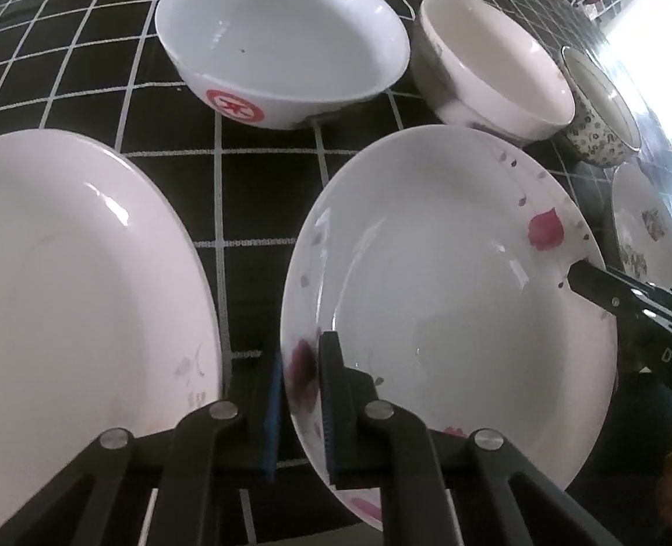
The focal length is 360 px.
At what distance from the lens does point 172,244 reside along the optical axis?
0.11 metres

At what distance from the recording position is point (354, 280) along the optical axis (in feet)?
0.49

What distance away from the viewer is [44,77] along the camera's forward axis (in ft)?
0.45

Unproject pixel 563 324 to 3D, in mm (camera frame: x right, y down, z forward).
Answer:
(135, 33, 179)

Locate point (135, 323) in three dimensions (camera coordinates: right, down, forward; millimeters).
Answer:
(-75, 20, 118)

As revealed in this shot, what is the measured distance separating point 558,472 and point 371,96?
21.2 cm

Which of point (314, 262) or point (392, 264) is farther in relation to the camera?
point (392, 264)

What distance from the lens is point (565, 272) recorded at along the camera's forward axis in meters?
0.18

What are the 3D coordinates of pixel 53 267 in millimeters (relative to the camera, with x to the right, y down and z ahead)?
(-115, 0, 112)

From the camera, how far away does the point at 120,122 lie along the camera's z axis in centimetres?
14.6

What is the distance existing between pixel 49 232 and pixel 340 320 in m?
0.13

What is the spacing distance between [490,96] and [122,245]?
6.92 inches

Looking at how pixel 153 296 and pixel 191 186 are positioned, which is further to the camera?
pixel 191 186

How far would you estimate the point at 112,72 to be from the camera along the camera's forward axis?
0.15m

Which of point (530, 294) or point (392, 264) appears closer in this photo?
point (392, 264)

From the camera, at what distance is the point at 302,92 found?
16.7 centimetres

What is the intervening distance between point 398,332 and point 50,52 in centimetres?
26.9

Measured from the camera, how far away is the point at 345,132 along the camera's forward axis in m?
0.18

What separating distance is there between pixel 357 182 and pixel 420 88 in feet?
0.31

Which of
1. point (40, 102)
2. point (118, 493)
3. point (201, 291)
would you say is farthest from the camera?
point (40, 102)

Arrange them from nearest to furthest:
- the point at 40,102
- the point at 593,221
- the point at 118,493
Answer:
the point at 118,493
the point at 40,102
the point at 593,221

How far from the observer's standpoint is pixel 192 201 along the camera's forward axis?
0.15m

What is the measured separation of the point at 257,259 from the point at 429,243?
8.1 centimetres
